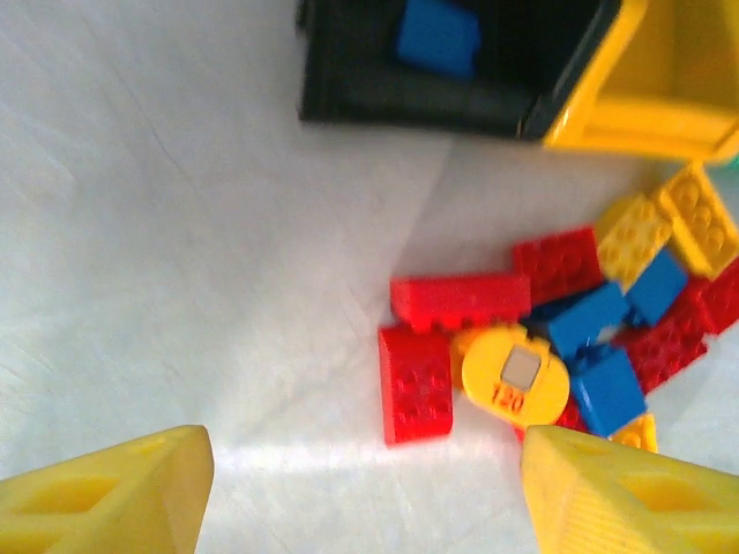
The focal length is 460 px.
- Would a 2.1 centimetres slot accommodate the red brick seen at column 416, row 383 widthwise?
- no
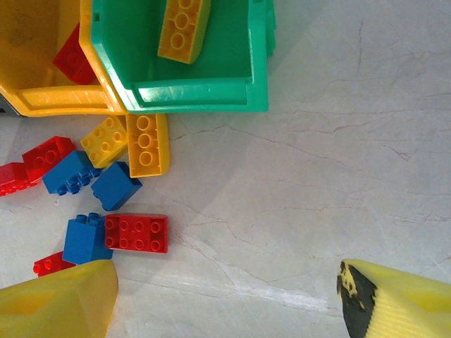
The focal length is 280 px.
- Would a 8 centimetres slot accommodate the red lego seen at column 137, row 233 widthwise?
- yes
